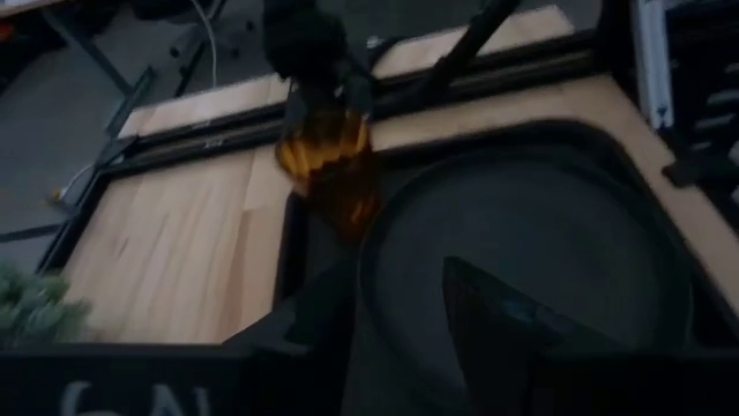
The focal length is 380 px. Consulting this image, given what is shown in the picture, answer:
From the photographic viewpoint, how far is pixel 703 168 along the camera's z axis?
0.349 meters

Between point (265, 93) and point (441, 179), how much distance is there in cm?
36.5

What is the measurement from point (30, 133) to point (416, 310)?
3.450 metres

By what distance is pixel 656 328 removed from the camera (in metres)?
0.266

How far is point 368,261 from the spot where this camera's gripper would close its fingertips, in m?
0.248

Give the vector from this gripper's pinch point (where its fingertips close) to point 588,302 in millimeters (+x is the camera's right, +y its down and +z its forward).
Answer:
(164, 54, 190)

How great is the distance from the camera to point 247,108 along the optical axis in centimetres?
59.5

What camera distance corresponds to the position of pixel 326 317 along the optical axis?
68 mm

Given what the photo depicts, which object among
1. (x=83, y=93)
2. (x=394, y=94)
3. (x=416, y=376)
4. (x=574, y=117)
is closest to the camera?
(x=416, y=376)

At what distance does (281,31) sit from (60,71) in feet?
13.003

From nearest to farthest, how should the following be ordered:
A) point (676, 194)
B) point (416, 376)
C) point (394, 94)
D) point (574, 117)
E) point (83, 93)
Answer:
point (416, 376), point (676, 194), point (574, 117), point (394, 94), point (83, 93)

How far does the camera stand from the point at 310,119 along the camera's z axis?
1.151ft

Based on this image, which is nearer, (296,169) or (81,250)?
(296,169)

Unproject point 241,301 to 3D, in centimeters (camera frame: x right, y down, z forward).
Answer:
(-13.5, 9.3, 38.5)

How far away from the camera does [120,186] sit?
55.7 cm

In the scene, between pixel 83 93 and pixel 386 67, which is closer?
pixel 386 67

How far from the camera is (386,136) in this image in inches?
18.97

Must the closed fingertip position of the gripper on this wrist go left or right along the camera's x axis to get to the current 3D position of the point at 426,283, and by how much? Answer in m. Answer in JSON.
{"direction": "right", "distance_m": 0.040}

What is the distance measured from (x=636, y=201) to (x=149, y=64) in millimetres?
3445

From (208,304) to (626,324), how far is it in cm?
38.2

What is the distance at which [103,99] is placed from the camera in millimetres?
2690

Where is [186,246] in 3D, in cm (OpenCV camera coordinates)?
(-22.4, 4.3, 45.0)

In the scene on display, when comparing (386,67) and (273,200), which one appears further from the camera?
(386,67)

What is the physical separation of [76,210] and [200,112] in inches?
9.08

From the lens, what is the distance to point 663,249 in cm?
28.8

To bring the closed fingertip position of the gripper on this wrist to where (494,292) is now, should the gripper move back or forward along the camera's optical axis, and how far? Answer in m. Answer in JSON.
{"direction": "back", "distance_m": 0.028}

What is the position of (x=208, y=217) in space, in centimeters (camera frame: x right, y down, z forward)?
(-20.7, 0.8, 47.2)
